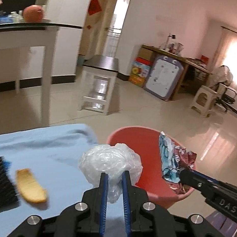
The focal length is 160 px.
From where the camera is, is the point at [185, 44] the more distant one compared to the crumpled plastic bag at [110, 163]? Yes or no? yes
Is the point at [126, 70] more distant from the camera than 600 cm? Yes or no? no
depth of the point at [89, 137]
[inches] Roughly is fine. 15 in
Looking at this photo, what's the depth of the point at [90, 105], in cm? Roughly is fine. 162 cm
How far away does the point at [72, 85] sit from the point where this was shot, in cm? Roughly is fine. 201 cm
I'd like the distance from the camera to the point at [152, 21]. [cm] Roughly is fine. 250 cm
